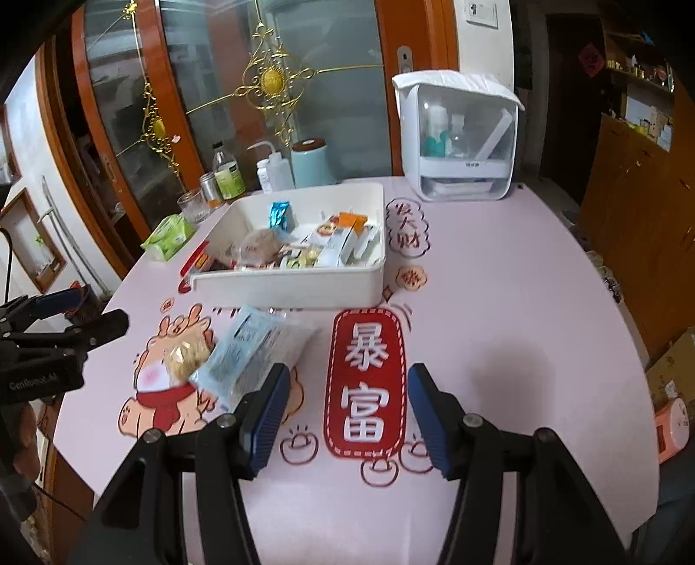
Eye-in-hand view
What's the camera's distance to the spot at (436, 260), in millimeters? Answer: 424
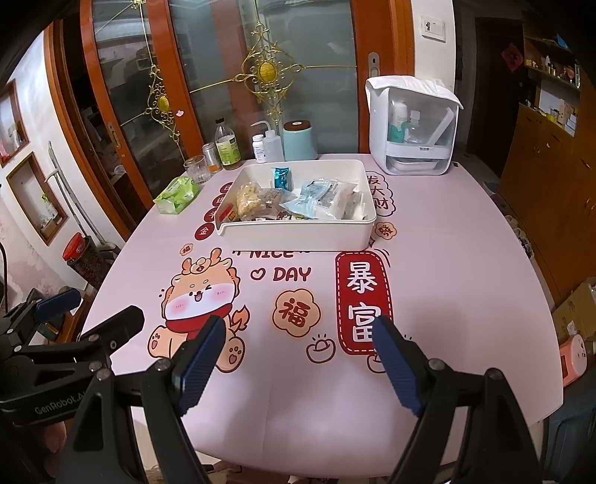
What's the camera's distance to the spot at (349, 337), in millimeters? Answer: 326
